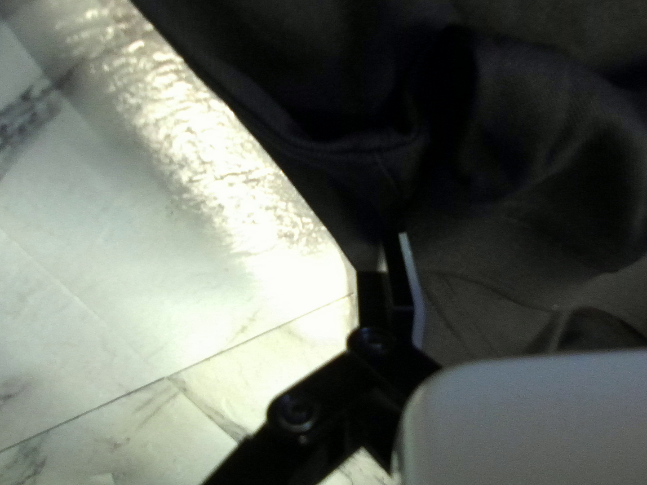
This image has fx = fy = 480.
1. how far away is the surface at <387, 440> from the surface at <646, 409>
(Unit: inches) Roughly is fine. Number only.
2
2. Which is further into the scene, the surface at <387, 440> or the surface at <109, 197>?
surface at <109, 197>
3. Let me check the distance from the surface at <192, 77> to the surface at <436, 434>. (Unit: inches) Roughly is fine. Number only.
4
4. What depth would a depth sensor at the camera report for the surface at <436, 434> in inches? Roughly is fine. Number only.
3
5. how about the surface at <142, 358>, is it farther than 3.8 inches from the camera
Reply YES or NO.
YES
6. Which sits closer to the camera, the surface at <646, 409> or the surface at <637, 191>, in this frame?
surface at <646, 409>
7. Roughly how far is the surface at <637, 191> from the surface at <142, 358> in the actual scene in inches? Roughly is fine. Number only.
7
